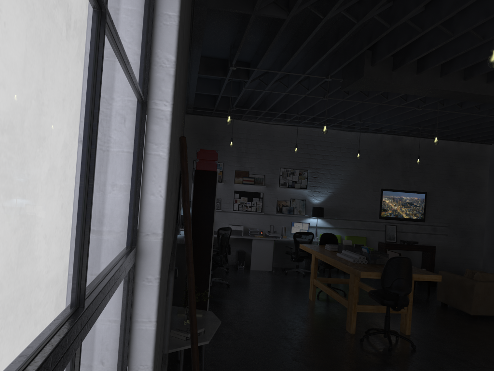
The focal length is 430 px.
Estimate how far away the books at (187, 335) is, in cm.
372.6
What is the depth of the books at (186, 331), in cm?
371.6
